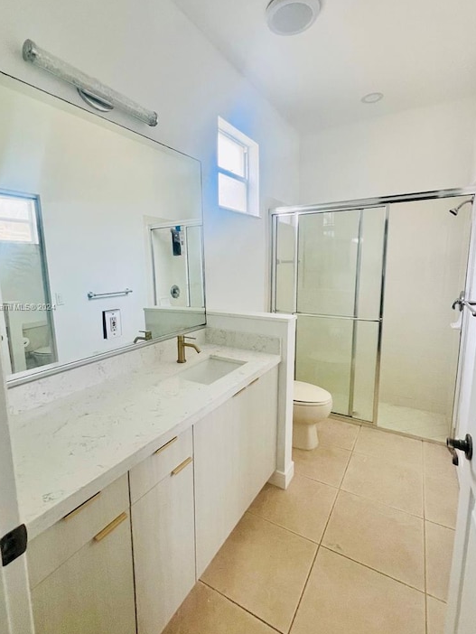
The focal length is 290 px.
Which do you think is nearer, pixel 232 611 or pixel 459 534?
pixel 459 534

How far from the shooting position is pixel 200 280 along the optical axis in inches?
78.5

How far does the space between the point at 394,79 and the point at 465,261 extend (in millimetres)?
1569

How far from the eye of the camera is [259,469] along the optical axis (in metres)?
1.73

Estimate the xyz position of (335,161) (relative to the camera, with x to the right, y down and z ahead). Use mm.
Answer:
(1004, -1627, 3030)

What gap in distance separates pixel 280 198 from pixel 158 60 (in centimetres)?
167

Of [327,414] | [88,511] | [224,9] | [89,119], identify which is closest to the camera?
[88,511]

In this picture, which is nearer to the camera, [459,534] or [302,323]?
[459,534]

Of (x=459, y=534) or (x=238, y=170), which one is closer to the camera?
(x=459, y=534)

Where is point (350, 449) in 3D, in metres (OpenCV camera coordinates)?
(0.88, 1.04, 2.40)

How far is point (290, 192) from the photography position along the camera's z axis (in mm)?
3106

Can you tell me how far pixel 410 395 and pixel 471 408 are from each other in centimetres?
249

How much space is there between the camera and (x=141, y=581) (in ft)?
3.22

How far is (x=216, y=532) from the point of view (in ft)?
4.51

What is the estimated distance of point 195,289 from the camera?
6.45 feet

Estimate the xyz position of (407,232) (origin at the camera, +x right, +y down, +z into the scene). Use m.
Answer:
(1.65, -0.84, 2.91)

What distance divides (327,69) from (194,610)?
128 inches

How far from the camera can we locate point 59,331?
1233mm

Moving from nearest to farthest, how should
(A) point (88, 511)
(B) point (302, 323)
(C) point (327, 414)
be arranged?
1. (A) point (88, 511)
2. (C) point (327, 414)
3. (B) point (302, 323)

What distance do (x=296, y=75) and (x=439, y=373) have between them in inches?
114

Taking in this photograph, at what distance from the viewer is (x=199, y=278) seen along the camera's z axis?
1988 mm

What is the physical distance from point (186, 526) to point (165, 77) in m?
2.20

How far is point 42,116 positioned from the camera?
1.11 metres
